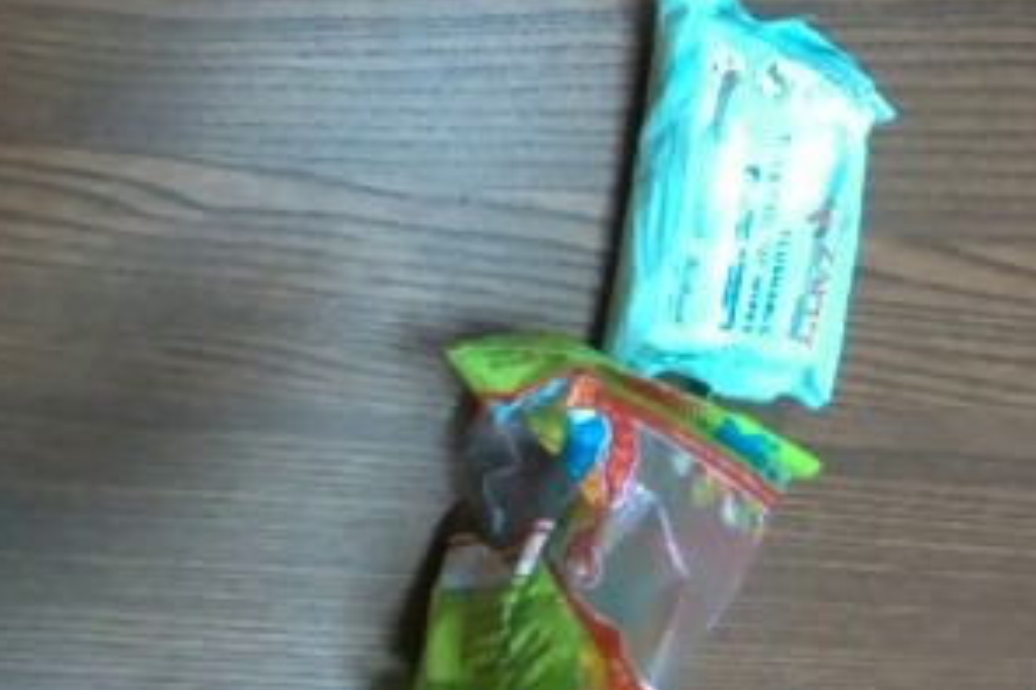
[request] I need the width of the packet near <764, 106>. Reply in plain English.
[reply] The true width of the packet near <764, 106> is 6.9 cm.
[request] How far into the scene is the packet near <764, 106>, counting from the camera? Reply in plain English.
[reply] The depth of the packet near <764, 106> is 33.6 cm.
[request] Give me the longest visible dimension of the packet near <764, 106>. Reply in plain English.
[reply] The longest measurement of the packet near <764, 106> is around 11.3 cm.
